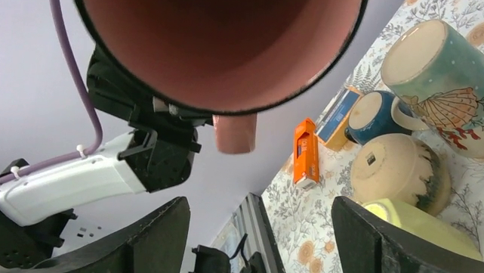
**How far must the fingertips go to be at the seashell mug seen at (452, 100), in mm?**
253

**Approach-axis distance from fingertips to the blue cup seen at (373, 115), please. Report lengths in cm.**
25.7

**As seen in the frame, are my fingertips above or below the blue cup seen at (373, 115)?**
below

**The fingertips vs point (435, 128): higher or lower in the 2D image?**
lower

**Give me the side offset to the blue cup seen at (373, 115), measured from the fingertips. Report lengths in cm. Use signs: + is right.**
15.4

